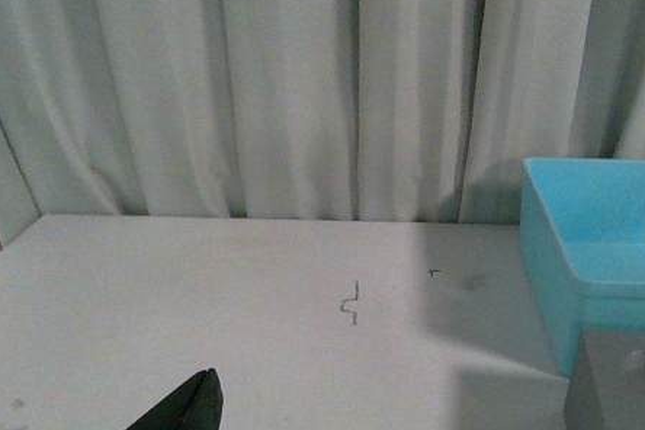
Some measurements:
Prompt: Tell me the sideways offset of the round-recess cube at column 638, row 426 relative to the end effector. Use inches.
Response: About 5.2 in right.

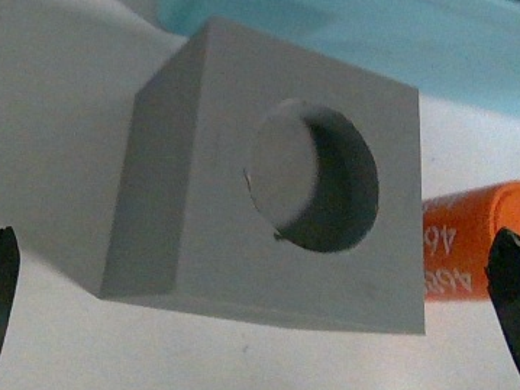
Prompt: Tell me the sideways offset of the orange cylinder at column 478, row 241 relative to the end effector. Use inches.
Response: About 4.0 in right.

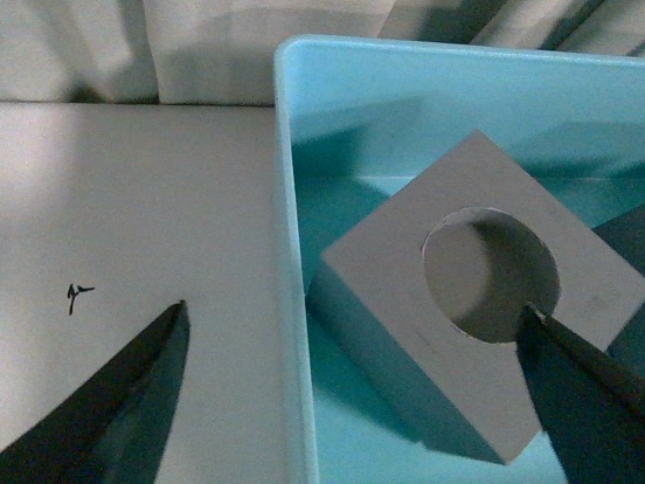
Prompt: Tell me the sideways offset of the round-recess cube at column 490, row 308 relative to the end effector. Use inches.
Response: About 2.4 in right.

